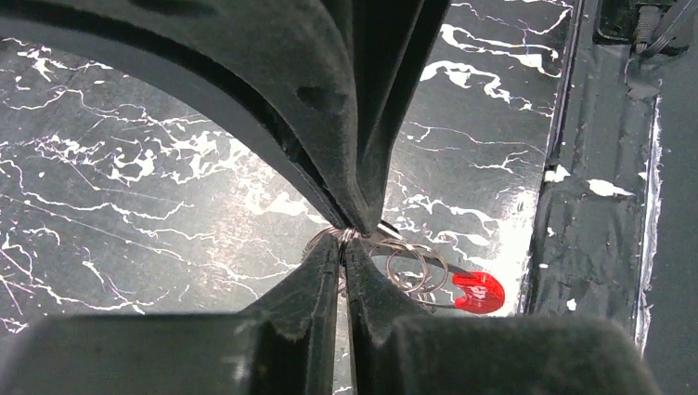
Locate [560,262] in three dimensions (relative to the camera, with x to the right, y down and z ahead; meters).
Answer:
(0.146, 0.045, 0.277)

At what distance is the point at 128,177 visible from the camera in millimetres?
344

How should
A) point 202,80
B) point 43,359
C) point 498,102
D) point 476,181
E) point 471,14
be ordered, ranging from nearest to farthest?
1. point 43,359
2. point 202,80
3. point 476,181
4. point 498,102
5. point 471,14

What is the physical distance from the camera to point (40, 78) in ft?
1.31

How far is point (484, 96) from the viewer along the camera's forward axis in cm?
32.8

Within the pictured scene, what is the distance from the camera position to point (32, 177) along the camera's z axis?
1.173ft

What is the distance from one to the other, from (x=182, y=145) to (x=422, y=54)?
0.29m

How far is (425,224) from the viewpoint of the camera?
29.7 cm

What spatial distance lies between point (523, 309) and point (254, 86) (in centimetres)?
26.1

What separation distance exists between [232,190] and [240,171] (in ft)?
0.06

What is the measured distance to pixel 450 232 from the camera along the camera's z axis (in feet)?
0.96

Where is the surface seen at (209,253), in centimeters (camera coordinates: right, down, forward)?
(-10.8, 4.3, 31.0)

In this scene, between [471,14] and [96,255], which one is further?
[471,14]

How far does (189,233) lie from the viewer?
0.32m

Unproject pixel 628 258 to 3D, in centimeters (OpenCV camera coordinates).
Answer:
(19.1, 4.2, 27.2)

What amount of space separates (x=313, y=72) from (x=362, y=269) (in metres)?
0.06

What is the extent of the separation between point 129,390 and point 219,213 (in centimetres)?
30.5

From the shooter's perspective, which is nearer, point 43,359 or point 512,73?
point 43,359

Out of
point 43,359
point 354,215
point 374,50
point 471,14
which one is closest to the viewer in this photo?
point 43,359

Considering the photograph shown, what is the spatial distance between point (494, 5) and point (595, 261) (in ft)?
0.78

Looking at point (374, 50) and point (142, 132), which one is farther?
point (142, 132)

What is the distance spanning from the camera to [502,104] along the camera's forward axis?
32.4 centimetres

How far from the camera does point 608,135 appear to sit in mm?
306
